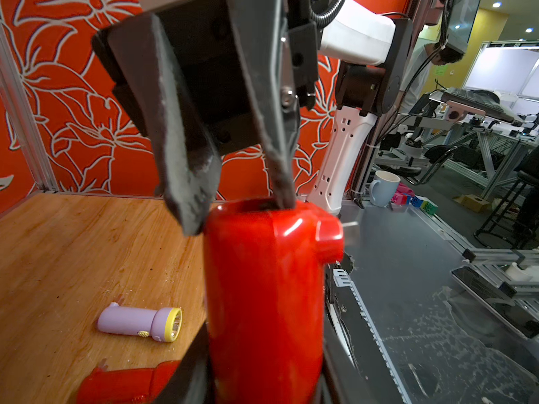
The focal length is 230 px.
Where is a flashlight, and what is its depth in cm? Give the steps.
Pixel: (138, 321)
Edges: (99, 318), (180, 325)
Size in the image = sqrt((180 - 99)^2 + (325 - 318)^2) = 81 px
Real size: about 12.7 cm
Distance = focal length * real size / size in the image = 230 * 12.7 / 81 = 36.1 cm
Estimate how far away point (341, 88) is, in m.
0.380
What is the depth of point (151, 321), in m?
0.357
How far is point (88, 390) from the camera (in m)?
0.284
